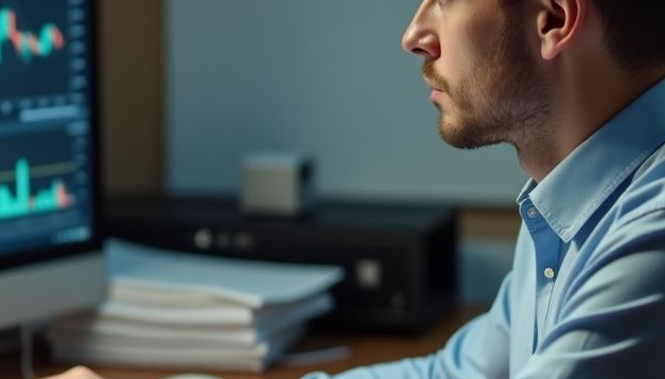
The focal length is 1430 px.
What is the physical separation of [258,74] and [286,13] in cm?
12

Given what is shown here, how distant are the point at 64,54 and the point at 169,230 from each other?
431 mm

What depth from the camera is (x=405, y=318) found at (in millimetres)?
2054

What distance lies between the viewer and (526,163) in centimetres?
140

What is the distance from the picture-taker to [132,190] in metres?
2.55

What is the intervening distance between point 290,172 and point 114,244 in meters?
0.29

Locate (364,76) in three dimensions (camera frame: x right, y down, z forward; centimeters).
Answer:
(5, -19, 238)

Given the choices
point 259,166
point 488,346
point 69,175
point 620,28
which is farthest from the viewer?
point 259,166

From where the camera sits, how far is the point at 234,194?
245 cm

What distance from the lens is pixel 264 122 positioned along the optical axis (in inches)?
96.2

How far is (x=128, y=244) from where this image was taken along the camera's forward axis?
86.9 inches

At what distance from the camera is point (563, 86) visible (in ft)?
4.35

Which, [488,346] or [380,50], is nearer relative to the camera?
[488,346]

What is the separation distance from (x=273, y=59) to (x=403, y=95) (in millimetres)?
236

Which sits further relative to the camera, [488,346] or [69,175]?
[69,175]

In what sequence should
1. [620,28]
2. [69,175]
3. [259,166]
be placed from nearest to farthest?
[620,28] → [69,175] → [259,166]

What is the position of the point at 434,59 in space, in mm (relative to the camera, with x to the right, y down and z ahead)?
(99, -127, 1411)

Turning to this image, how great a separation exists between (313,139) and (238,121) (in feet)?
0.45

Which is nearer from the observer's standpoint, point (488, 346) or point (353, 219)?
point (488, 346)

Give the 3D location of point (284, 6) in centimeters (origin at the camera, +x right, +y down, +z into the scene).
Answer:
(-8, -31, 240)

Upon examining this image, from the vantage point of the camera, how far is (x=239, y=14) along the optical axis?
243cm

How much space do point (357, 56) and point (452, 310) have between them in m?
0.45

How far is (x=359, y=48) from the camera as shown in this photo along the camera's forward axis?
2.37 metres
